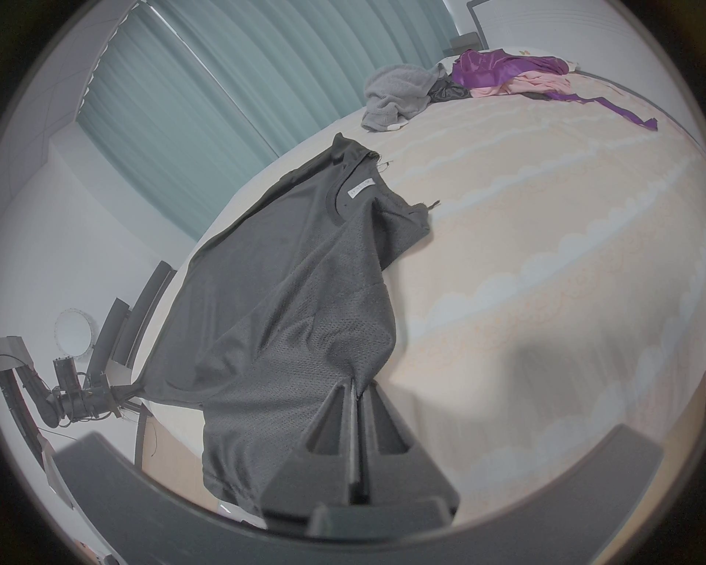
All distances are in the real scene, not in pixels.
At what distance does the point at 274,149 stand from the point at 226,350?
5.628ft

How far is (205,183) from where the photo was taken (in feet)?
4.844

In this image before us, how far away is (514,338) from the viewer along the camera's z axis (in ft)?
0.227

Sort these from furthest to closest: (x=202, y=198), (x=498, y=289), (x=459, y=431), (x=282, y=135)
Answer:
(x=202, y=198) > (x=282, y=135) > (x=498, y=289) > (x=459, y=431)

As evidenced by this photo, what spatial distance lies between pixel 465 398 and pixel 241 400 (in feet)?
0.459

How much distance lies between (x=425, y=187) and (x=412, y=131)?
0.186 meters

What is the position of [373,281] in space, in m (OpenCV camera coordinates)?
(0.012, -0.001, 0.109)

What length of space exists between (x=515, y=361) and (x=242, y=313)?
0.709 ft

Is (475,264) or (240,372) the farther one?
(240,372)

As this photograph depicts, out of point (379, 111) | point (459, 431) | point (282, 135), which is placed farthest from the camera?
point (282, 135)

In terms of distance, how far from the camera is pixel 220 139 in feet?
3.842

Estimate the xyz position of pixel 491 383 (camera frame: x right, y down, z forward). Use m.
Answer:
(0.060, 0.044, 0.065)

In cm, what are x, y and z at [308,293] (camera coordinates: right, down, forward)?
(-3.0, 0.7, 12.7)

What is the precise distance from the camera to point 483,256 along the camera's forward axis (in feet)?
0.322

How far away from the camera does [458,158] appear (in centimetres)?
16.0

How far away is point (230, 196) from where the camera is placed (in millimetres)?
1621

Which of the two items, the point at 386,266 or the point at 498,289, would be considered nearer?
the point at 498,289

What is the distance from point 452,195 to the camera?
136 millimetres

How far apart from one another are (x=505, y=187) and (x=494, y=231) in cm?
5.2

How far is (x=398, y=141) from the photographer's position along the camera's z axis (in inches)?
9.83

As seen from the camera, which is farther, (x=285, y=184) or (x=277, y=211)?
(x=285, y=184)

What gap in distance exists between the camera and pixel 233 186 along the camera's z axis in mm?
1537

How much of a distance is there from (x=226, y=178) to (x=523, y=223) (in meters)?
2.121
